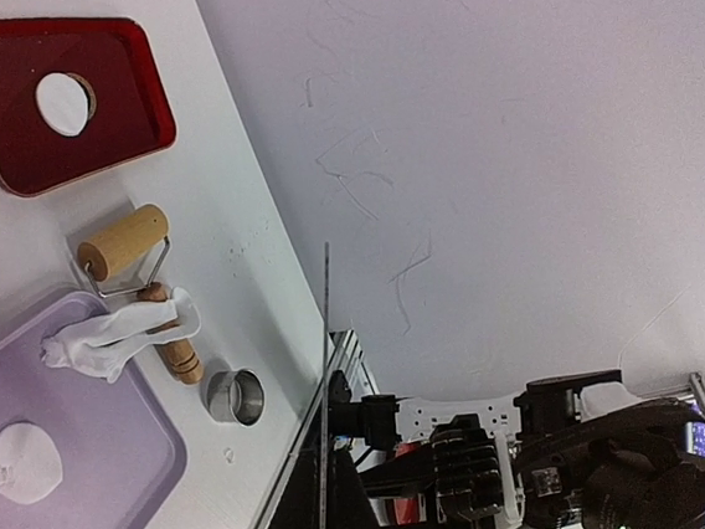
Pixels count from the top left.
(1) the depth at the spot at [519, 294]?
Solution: Depth: 0.702 m.
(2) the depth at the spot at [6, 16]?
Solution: Roughly 0.249 m from the viewpoint.
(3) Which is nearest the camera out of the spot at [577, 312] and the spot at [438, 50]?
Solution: The closer one is the spot at [438, 50].
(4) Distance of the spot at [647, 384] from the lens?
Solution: Somewhere near 0.729 m.
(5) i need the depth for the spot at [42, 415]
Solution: That's 0.262 m.
